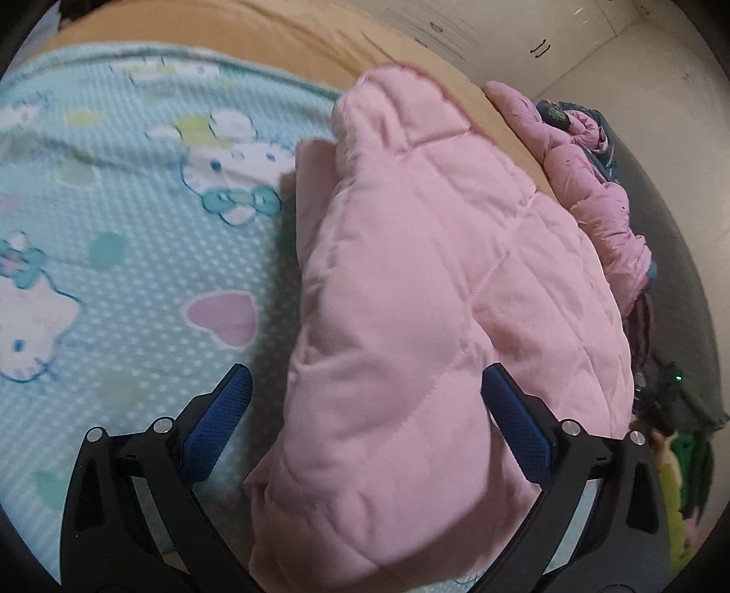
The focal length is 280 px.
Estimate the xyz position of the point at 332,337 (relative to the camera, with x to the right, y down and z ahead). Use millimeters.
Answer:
(-8, 12, 73)

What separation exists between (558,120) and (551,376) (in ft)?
4.968

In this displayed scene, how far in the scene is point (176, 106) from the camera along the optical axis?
13.5cm

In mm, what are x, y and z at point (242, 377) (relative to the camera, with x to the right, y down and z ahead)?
(-47, 33, 98)

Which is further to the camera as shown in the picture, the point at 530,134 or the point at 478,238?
the point at 530,134

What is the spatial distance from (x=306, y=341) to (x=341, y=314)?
0.013 m

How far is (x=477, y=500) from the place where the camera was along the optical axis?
0.079 meters

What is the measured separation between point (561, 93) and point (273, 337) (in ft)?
9.949

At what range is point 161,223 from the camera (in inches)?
4.44

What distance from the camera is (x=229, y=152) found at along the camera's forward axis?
0.150 meters

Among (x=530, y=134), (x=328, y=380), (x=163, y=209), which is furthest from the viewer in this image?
(x=530, y=134)

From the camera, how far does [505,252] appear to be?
0.464ft

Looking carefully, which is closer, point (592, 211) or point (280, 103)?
point (280, 103)

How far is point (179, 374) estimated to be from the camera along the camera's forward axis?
96 mm

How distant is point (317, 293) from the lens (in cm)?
7.7

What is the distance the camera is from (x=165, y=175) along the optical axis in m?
0.120

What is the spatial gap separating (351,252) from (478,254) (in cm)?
7.7
